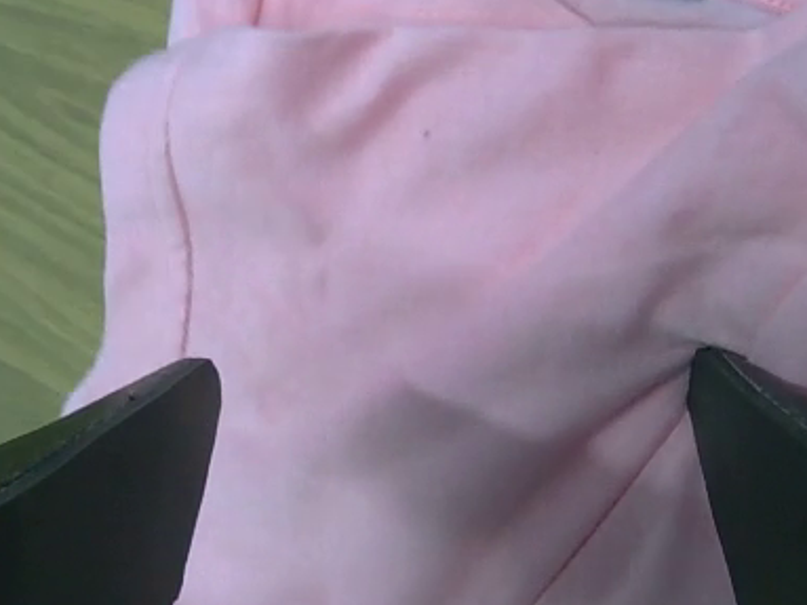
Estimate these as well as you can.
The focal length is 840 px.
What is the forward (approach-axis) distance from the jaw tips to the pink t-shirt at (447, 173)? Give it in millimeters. 39 millimetres
